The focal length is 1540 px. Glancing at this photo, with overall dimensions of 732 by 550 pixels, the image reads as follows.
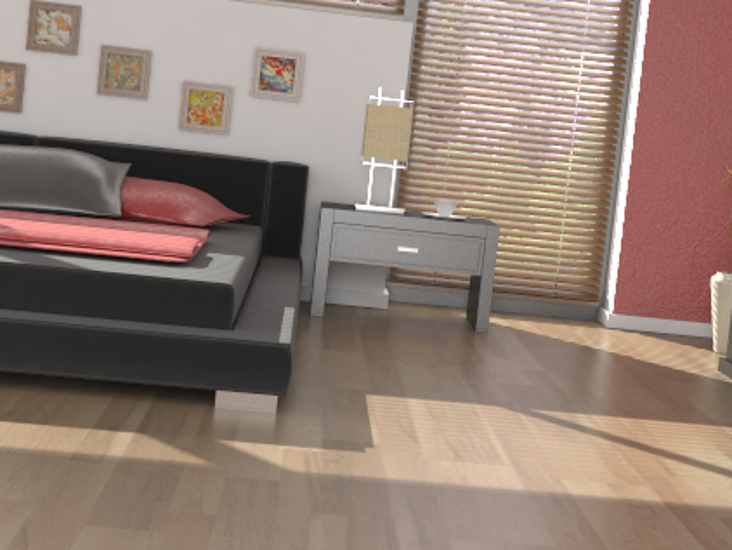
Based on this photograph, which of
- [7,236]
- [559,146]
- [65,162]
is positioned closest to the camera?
[7,236]

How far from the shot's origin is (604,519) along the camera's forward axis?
3.26 meters

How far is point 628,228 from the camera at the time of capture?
6.59 meters

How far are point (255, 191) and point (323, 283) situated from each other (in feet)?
1.66

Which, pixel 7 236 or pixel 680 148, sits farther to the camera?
pixel 680 148

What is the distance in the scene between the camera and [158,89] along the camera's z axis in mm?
6365

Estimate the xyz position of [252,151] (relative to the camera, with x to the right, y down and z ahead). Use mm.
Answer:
(-465, -510, 6404)

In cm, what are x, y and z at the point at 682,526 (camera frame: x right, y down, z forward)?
(68, 54, 326)

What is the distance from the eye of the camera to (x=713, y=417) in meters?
4.65

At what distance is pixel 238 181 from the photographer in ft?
20.4

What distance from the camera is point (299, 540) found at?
2895 mm

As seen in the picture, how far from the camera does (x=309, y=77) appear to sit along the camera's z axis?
6378 millimetres

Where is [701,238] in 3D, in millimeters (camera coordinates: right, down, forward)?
(1460, -158, 6601)

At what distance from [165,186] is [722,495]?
2.86m

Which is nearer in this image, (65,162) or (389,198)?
(65,162)

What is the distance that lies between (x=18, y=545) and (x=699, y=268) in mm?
4436

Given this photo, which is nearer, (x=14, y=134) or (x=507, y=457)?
(x=507, y=457)

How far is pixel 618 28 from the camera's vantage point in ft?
21.9

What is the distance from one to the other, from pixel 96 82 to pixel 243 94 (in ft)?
1.95

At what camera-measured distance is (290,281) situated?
5443mm

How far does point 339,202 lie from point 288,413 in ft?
8.08

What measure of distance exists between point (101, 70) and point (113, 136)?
27 cm

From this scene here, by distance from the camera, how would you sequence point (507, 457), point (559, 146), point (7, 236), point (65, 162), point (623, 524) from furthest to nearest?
1. point (559, 146)
2. point (65, 162)
3. point (7, 236)
4. point (507, 457)
5. point (623, 524)
